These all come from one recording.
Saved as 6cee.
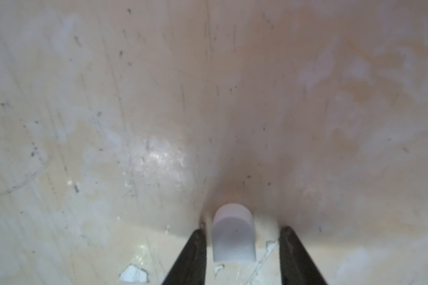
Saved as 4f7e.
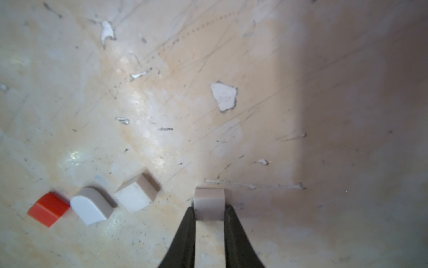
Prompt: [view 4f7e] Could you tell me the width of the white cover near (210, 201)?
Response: 0.018 m

